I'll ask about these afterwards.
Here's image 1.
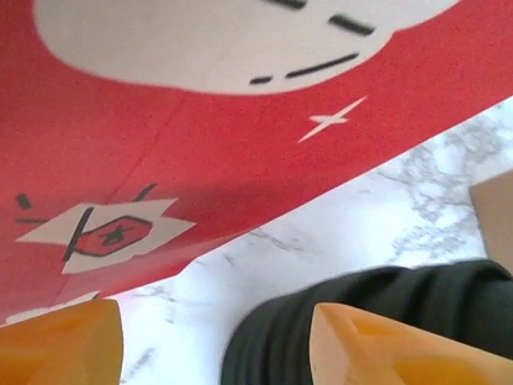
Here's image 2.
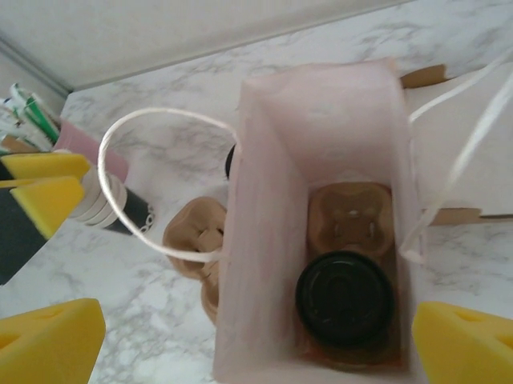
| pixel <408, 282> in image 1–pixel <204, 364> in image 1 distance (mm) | 107 |
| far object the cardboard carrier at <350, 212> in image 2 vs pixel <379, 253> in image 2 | cardboard carrier at <350, 212> in image 2 |
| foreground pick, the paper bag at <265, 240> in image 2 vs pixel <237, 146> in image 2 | pixel <237, 146> in image 2 |
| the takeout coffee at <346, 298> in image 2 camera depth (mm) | 277 |
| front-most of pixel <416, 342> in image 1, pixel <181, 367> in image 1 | pixel <416, 342> in image 1 |
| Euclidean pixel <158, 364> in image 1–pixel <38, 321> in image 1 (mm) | 149 |
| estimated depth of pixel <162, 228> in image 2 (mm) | 564 |
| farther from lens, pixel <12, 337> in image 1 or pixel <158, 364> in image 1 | pixel <158, 364> in image 1 |
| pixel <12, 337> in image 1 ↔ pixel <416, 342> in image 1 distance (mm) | 62 |
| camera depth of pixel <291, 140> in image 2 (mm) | 323 |
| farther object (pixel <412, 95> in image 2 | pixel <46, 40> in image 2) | pixel <46, 40> in image 2 |
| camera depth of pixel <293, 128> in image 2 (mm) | 302 |
